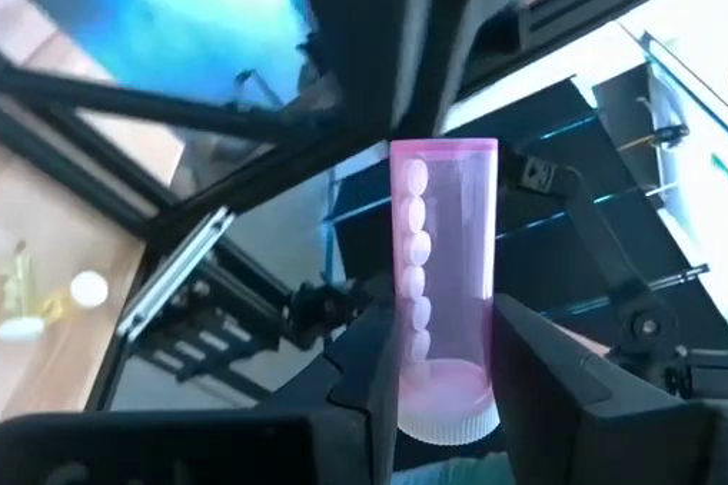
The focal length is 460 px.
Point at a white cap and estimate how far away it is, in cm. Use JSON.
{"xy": [87, 288], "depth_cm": 35.8}
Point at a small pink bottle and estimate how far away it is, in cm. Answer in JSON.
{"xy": [444, 168], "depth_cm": 9.2}
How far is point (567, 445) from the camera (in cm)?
6.3
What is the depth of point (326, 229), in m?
2.839
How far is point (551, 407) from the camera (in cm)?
6.8
